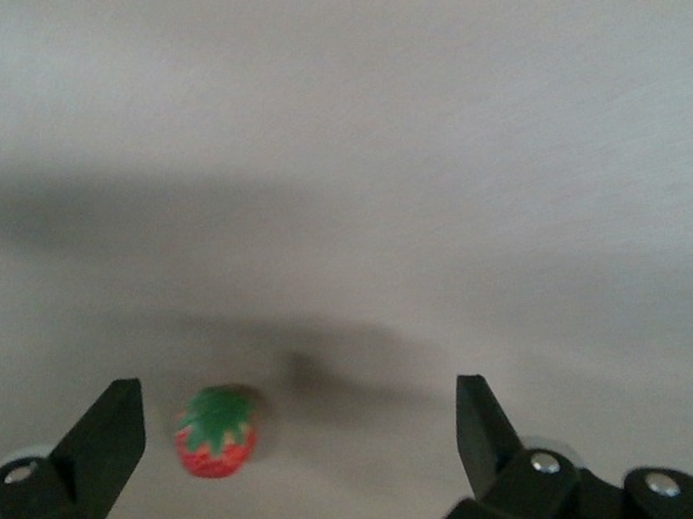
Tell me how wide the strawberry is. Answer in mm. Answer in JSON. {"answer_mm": 28}
